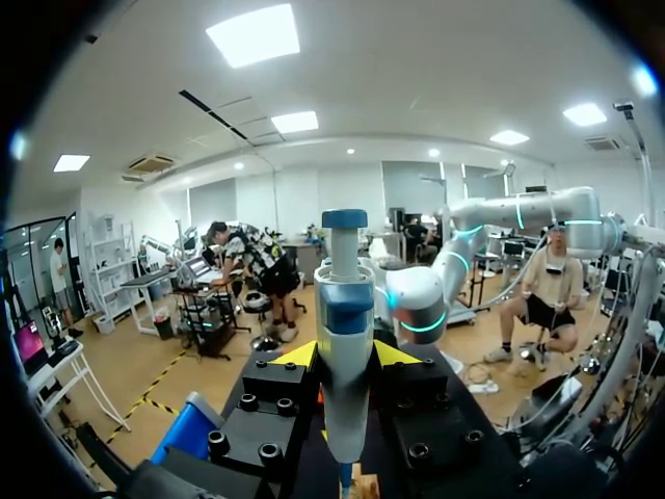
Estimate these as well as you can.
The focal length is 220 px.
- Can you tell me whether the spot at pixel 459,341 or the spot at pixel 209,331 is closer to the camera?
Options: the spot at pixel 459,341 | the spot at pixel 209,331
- the spot at pixel 459,341
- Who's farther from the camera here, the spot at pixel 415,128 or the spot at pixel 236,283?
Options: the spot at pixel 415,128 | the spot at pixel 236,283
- the spot at pixel 415,128
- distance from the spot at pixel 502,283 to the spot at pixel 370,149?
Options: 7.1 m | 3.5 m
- 3.5 m
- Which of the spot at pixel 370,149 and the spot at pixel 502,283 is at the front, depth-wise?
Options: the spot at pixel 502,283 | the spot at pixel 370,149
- the spot at pixel 502,283
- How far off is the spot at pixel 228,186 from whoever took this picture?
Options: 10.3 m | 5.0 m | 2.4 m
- 5.0 m
